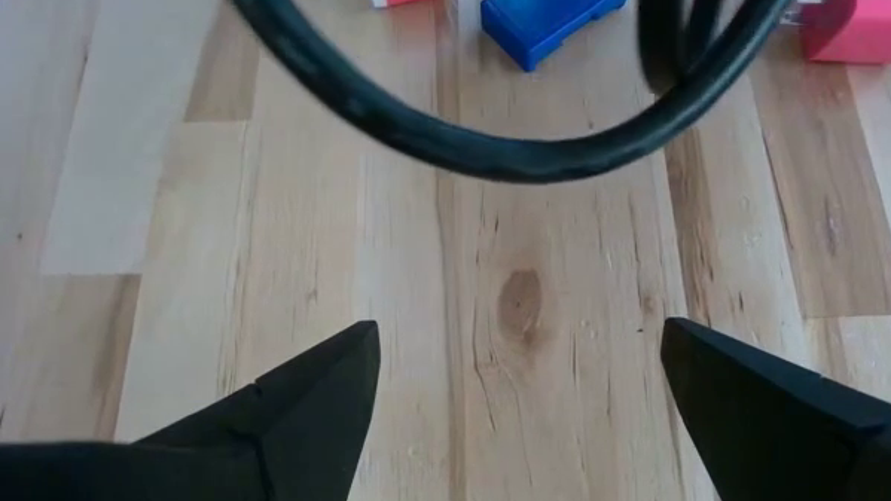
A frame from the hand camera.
| the small blue block at pixel [533, 15] left or right of hand | Right |
| lateral correction for the pink plug block at pixel [870, 24] | Right |
| fingertip plane to the small blue block at pixel [533, 15] | 14cm |
